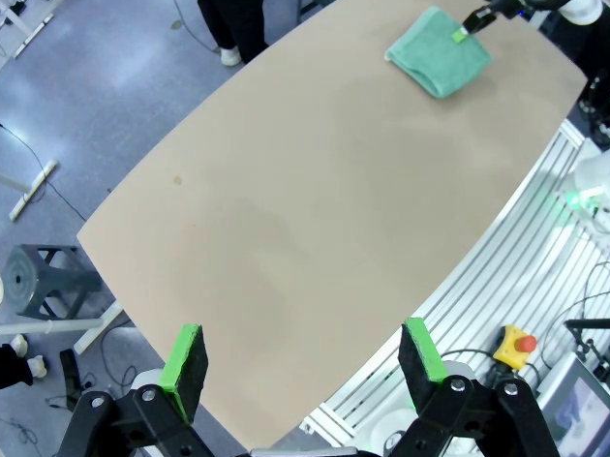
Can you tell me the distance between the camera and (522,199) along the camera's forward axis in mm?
749

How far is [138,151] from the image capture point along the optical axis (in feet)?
5.55

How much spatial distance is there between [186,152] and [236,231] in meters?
0.20

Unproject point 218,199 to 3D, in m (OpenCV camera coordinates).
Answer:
(-0.166, -0.055, 0.658)

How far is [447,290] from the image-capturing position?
2.376ft

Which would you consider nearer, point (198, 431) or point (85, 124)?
point (198, 431)

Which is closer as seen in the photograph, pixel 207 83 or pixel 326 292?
pixel 326 292

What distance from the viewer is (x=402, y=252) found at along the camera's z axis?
2.011 feet

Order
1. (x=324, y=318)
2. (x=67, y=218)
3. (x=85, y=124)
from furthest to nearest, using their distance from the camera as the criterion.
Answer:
(x=85, y=124) → (x=67, y=218) → (x=324, y=318)

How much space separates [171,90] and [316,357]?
170.3 cm

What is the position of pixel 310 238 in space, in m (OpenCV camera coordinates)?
(0.010, 0.018, 0.631)

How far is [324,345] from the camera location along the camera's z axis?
0.59m

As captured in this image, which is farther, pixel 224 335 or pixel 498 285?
pixel 498 285

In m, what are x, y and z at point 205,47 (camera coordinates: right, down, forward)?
(-0.570, -1.042, 1.789)

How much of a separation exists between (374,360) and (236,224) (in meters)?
0.41

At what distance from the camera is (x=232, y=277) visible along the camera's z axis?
2.057 ft

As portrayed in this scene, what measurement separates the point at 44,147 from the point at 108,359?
1395 mm

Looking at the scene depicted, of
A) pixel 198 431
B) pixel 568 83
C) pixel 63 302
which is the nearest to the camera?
pixel 568 83

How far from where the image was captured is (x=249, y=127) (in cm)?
68.4

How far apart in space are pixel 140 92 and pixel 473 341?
1991mm

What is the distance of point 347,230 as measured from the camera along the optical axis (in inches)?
24.73

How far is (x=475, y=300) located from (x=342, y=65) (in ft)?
1.95

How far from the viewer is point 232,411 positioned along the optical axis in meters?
0.58
